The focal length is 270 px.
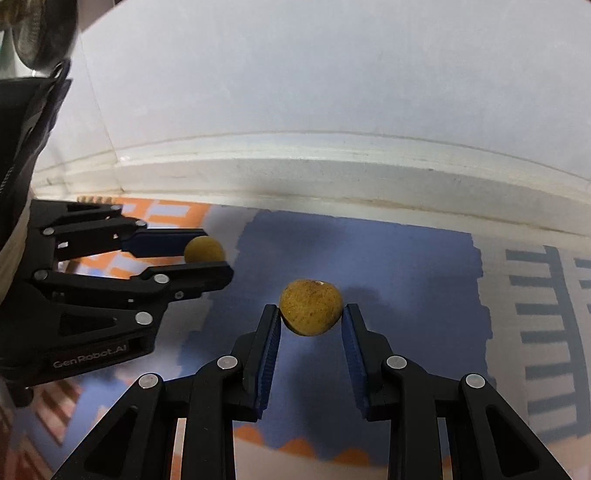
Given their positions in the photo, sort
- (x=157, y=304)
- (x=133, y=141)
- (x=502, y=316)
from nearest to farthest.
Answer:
(x=157, y=304)
(x=502, y=316)
(x=133, y=141)

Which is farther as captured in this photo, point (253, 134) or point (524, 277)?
point (253, 134)

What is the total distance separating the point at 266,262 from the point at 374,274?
7.9 cm

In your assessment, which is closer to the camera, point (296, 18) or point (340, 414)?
point (340, 414)

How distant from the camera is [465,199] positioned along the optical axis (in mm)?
199

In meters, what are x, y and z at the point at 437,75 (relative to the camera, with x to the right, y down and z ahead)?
(0.104, -0.124, 0.152)

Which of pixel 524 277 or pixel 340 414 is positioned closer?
pixel 340 414

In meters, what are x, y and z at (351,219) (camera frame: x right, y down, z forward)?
(0.046, -0.017, 0.217)

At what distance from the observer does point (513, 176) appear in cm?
17.3

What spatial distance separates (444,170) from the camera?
19.1 centimetres

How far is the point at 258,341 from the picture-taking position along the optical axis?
3.59 inches

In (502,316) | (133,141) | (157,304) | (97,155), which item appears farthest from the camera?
(97,155)

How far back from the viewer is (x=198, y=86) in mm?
212

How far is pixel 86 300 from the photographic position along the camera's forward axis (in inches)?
3.26

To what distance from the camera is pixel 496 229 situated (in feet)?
0.613

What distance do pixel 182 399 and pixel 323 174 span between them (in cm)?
20.4

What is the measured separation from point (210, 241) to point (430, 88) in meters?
0.194

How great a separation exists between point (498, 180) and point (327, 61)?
0.173 metres

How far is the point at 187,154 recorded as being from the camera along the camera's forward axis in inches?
10.44

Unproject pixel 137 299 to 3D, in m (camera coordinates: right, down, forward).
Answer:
(-0.068, 0.025, 0.098)

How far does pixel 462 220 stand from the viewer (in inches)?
7.93

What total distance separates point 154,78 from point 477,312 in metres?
0.350

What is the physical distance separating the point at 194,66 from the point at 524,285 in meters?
0.335
